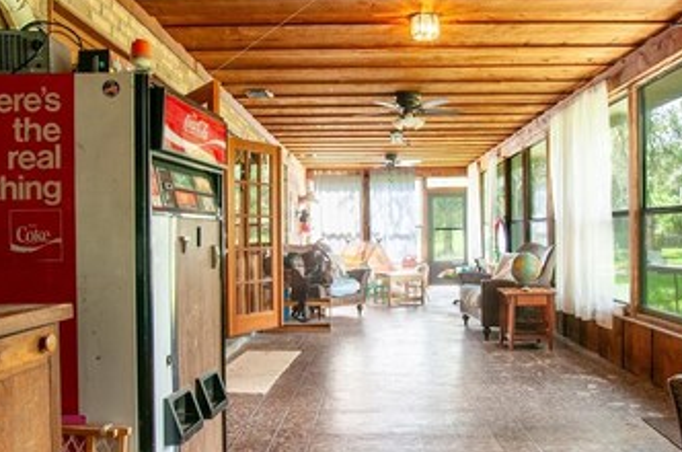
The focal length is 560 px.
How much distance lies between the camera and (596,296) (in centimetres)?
475

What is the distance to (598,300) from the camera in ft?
15.5

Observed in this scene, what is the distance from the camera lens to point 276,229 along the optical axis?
5.05 m

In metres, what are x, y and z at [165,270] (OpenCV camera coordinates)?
(-0.56, 0.14, 1.86)

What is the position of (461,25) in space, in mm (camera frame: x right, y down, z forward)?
(790, -1291, 3596)

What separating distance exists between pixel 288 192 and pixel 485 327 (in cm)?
412

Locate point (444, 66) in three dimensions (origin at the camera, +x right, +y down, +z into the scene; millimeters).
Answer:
(854, -1281, 4498)

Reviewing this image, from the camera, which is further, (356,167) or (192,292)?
(356,167)

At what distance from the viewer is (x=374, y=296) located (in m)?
9.62

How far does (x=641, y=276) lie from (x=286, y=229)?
204 inches

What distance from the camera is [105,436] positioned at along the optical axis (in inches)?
66.0

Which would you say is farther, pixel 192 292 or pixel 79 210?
pixel 192 292

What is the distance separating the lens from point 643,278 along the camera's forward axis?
4433mm

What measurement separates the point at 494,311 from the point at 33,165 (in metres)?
4.93

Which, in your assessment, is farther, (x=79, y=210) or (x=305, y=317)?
(x=305, y=317)

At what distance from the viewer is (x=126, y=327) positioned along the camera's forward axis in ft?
5.70

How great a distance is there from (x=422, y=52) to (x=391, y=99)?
148cm

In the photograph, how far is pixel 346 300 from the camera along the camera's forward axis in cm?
786

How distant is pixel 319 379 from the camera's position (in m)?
4.37

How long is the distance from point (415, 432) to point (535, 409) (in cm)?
87

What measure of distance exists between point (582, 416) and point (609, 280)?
5.79 feet

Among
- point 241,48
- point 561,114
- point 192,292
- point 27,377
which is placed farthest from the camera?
point 561,114

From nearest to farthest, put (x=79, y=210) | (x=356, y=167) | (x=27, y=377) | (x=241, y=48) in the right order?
(x=27, y=377)
(x=79, y=210)
(x=241, y=48)
(x=356, y=167)
